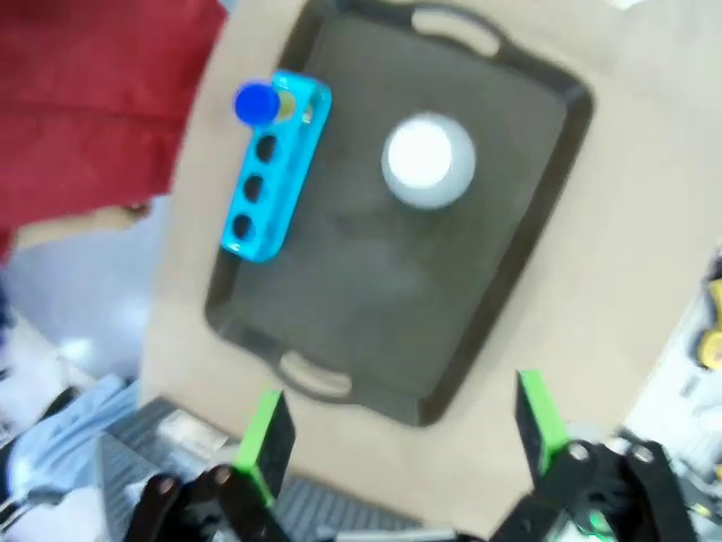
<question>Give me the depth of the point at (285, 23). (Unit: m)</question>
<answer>about 0.360 meters</answer>
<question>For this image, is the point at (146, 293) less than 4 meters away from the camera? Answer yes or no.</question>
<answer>yes</answer>
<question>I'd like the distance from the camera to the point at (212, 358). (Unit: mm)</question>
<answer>about 485 millimeters</answer>
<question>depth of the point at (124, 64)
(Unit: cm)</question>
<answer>about 34.7 centimeters</answer>
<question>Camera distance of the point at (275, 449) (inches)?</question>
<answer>about 4.6 inches</answer>
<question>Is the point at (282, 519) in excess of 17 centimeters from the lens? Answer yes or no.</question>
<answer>yes</answer>
